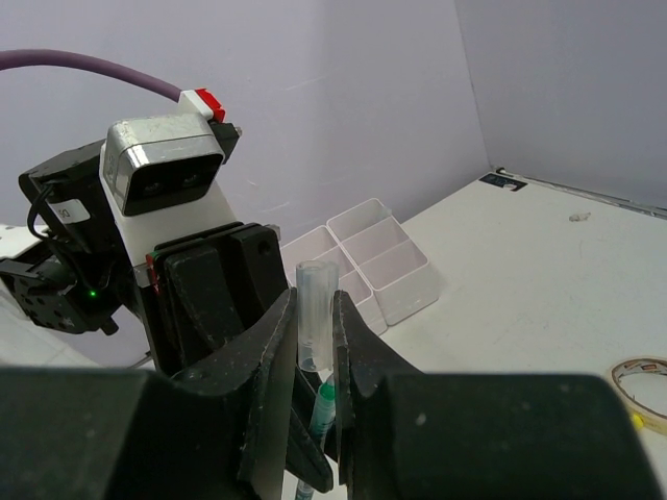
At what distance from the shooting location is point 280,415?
0.090 meters

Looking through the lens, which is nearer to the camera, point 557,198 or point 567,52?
point 567,52

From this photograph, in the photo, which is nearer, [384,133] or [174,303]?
[174,303]

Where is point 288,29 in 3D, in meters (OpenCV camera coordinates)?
(-0.077, -0.382, 0.683)

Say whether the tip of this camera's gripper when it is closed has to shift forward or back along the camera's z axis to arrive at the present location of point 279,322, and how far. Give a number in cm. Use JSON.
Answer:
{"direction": "back", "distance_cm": 4.0}

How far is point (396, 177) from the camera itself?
2.819ft

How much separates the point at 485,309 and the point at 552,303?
86 mm

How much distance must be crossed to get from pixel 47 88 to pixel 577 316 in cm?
80.0

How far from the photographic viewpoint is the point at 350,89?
29.79 inches

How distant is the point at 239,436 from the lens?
2.13 inches

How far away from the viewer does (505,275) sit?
0.607m

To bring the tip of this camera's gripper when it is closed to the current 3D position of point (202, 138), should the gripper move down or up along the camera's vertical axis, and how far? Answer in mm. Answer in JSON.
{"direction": "up", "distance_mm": 67}

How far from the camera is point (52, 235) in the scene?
262mm

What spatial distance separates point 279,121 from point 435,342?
0.466 m

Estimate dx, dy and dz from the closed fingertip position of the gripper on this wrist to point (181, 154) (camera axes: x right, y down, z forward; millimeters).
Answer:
(-55, -57, 14)

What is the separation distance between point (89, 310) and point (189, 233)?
5.17 inches

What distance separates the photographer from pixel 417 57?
779mm

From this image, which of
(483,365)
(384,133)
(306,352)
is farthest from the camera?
(384,133)

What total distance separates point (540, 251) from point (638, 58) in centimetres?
28.5

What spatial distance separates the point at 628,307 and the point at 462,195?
42.3 cm

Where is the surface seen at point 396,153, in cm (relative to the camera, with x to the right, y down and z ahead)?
(12.9, -21.1, 84.0)

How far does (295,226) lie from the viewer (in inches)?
32.26

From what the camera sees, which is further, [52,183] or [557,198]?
[557,198]

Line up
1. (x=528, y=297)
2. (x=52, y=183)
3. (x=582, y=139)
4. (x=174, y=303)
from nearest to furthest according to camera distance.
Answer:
(x=174, y=303) < (x=52, y=183) < (x=528, y=297) < (x=582, y=139)

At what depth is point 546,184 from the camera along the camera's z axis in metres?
0.764

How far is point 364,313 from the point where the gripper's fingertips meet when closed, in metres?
0.438

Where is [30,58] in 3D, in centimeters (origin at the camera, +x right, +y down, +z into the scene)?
(-14.0, -9.1, 18.7)
